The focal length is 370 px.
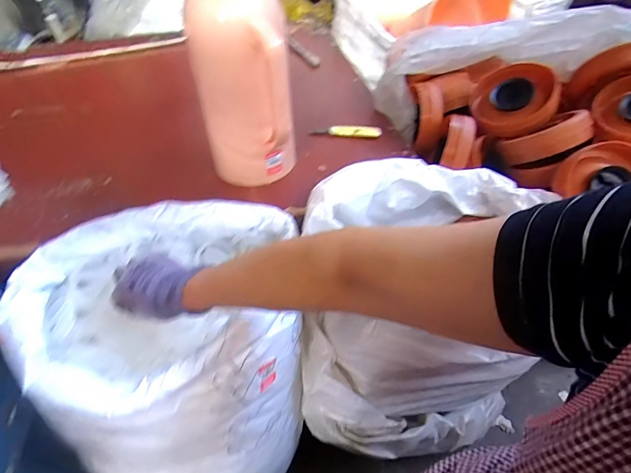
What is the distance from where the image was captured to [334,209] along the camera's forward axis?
0.537m

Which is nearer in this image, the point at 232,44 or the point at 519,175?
the point at 232,44

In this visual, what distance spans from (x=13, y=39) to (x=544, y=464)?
5.681 ft

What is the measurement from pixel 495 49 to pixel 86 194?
0.711 m

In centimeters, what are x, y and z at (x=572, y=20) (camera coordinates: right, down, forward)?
(35.9, -30.2, 52.3)

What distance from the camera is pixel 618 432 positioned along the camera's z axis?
0.194m

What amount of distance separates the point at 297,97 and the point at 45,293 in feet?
2.592

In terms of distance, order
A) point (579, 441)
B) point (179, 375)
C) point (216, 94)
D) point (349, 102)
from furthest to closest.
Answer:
point (349, 102)
point (216, 94)
point (179, 375)
point (579, 441)

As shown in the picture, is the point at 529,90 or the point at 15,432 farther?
the point at 529,90

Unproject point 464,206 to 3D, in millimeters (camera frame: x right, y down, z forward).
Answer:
(247, -50, 620)

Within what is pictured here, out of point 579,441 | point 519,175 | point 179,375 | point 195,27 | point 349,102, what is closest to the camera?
point 579,441

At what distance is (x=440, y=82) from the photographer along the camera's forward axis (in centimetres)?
69.7

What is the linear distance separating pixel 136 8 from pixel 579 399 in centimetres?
131.8

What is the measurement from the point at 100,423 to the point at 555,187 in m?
0.659

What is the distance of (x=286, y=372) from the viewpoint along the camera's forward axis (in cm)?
55.6

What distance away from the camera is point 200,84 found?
1.730 feet

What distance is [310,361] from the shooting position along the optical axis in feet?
2.149

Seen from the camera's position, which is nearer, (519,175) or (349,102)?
(519,175)

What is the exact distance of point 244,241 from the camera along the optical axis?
581 millimetres

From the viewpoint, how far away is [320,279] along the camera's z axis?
0.343 m

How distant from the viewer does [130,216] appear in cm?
55.2

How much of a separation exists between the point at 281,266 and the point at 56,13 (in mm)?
1409

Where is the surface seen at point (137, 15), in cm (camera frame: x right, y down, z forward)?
(-52.4, -65.3, 110.3)
